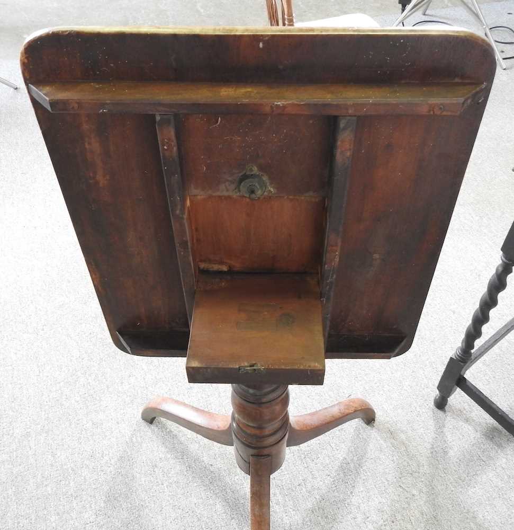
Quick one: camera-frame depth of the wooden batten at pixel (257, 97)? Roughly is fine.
119 cm
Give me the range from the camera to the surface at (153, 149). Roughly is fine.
127 cm
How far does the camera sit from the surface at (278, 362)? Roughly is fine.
133 cm
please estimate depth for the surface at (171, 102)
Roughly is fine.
119 cm
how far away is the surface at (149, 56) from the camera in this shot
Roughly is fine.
119 cm
